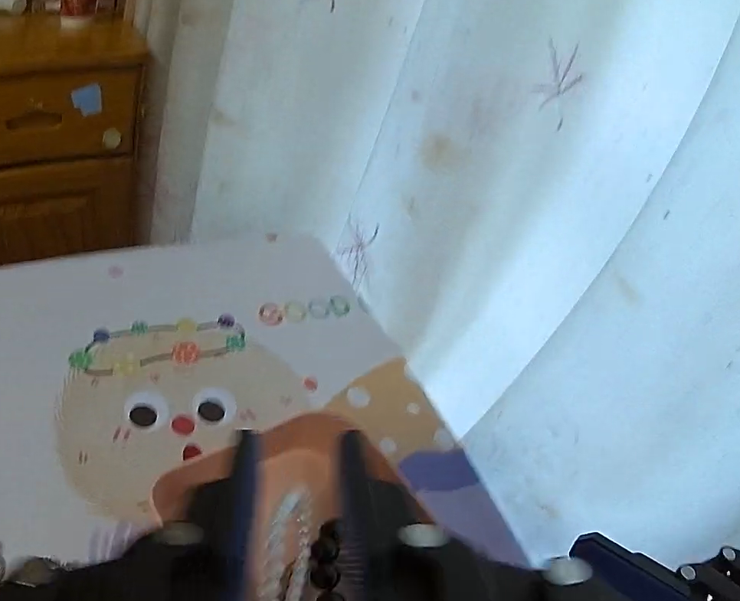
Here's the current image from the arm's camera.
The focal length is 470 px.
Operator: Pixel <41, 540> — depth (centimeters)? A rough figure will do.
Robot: About 18 cm from the camera.
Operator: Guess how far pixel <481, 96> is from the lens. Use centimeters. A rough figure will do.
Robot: Its depth is about 27 cm.
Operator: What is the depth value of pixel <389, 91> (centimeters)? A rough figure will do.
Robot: 39 cm from the camera.
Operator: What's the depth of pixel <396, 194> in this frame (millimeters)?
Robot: 351 mm.
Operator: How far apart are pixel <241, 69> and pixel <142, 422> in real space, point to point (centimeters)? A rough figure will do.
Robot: Best guess: 31 cm.
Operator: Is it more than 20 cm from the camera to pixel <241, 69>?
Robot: yes
